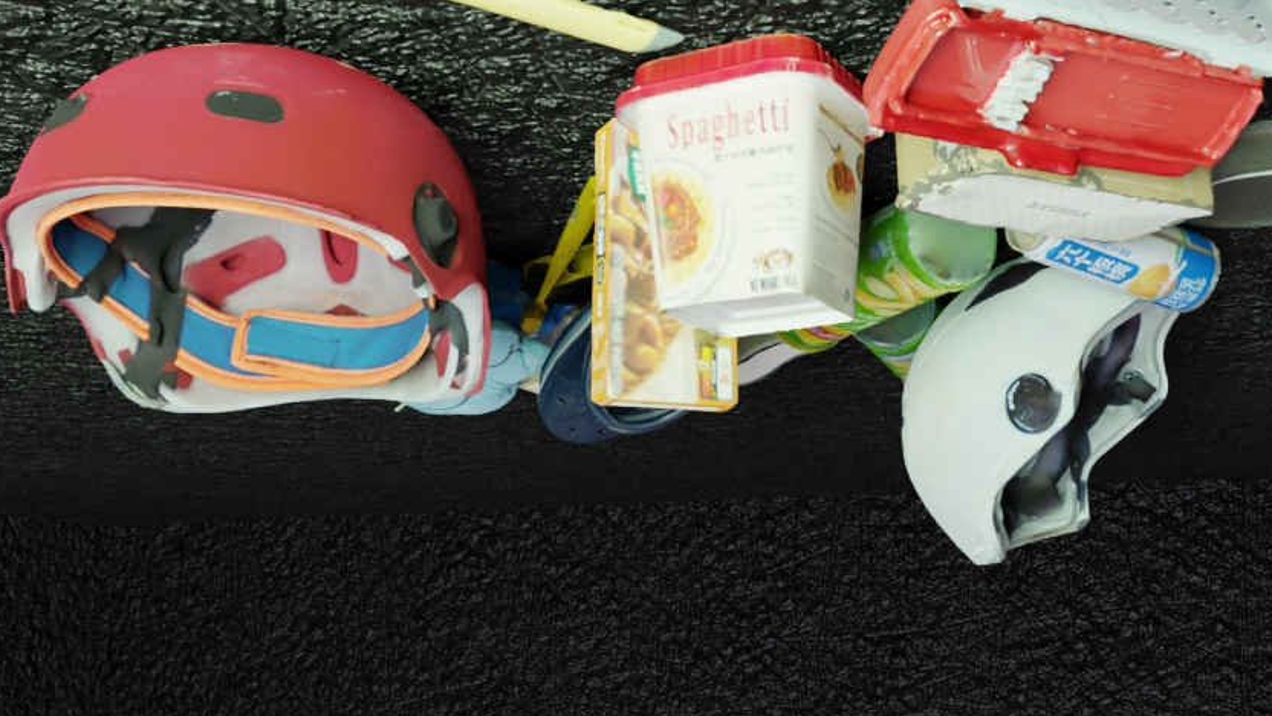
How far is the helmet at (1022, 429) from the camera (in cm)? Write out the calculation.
Opposite edges: (1133, 295), (966, 556)
Actual span ≈ 22.8 cm
Apparent span = √((1133 − 966)² + (556 − 295)²) = 310 px
Focal length ≈ 1400 px
Depth = focal length × actual span / apparent span = 1400 × 22.8 / 310 = 103.0 cm
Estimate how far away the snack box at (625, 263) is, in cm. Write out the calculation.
Opposite edges: (618, 117), (618, 407)
Actual span ≈ 15.7 cm
Apparent span = 407 − 117 = 290 px
Depth = focal length × actual span / apparent span = 1400 × 15.7 / 290 = 75.8 cm
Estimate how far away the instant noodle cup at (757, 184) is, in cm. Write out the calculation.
Opposite edges: (742, 41), (742, 338)
Actual span ≈ 14.7 cm
Apparent span = 338 − 41 = 297 px
Depth = focal length × actual span / apparent span = 1400 × 14.7 / 297 = 69.3 cm
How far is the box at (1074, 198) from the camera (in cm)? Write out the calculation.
Opposite edges: (898, 176), (1213, 212)
Actual span ≈ 17.2 cm
Apparent span = √((1213 − 898)² + (212 − 176)²) = 317 px
Depth = focal length × actual span / apparent span = 1400 × 17.2 / 317 = 76.0 cm
